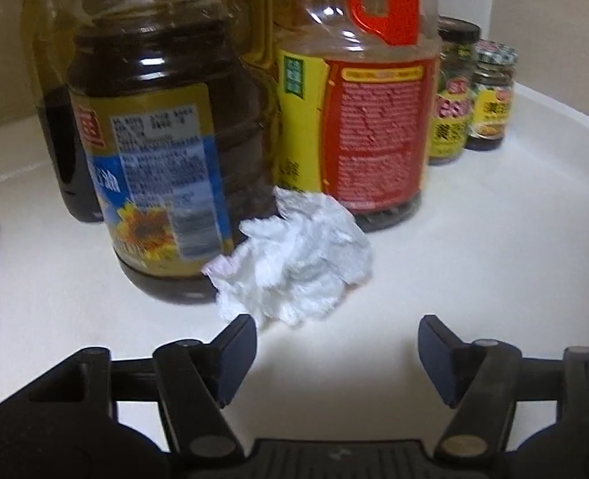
Is the surface at (540, 33) more remote from the camera than the surface at (410, 54)? True or false?
Answer:
True.
Which is nearer in depth, the surface at (68, 335) or the surface at (98, 464)? Answer in a sentence.
Answer:
Of the two, the surface at (68, 335) and the surface at (98, 464), the one nearest the camera is the surface at (98, 464).
Where along the depth axis is the surface at (100, 32), counting from the camera? [metres] Answer in a sentence.
Answer:
The range from the camera to the surface at (100, 32) is 0.164 m.
Quick one: depth of the surface at (504, 412)? [metres] Answer in a sentence.
Answer:
The range from the camera to the surface at (504, 412) is 0.067 m.
Between the surface at (68, 371) and the surface at (410, 54), how far is it? [metres] Answer in a sentence.
Answer:
The 3D distance between the surface at (410, 54) and the surface at (68, 371) comes to 0.222 m.
How far is the surface at (68, 371) from where the picture was taken? [metres] Answer in a sentence.
Answer:
In this image, the depth of the surface at (68, 371) is roughly 0.086 m.
how far is the surface at (98, 464) from the surface at (68, 335) in real life
[metres] Answer in a sentence.
Answer:
Going straight from the surface at (68, 335) to the surface at (98, 464) covers 0.207 m.
